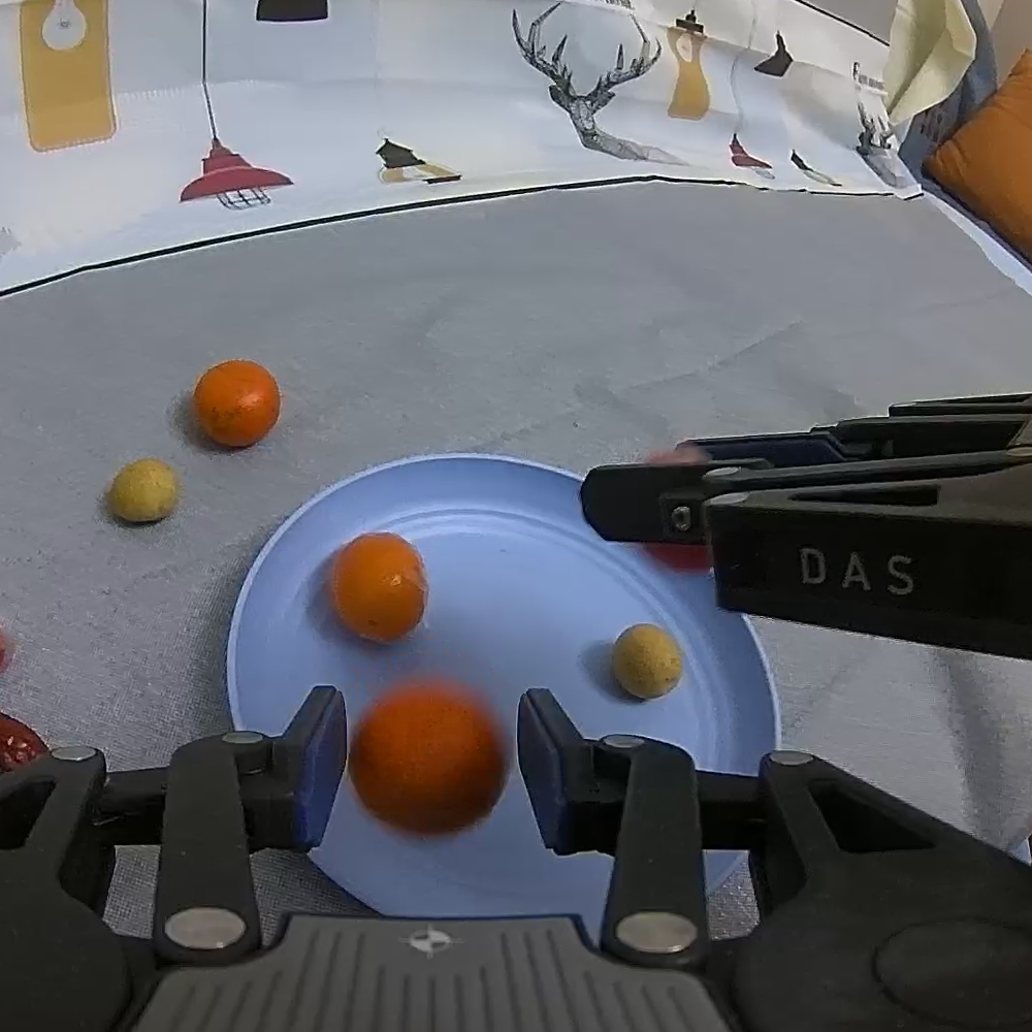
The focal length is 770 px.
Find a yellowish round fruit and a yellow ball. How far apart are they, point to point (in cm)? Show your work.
Yellowish round fruit: at (647, 659), depth ≈ 28.2 cm
Yellow ball: at (141, 489), depth ≈ 28.8 cm
Offset in the image plane ≈ 20.7 cm
Depth offset = 28.8 - 28.2 = 0.6 cm
Total distance = sqrt(offset in the image plane^2 + depth offset^2) = sqrt(20.7^2 + 0.6^2) = 20.7 cm
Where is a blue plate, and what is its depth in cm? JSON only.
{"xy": [511, 492], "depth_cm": 32.5}
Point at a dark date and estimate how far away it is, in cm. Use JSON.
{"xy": [0, 742], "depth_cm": 20.7}
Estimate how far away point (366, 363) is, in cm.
38.6
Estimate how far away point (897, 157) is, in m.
0.977
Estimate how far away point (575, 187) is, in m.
0.588
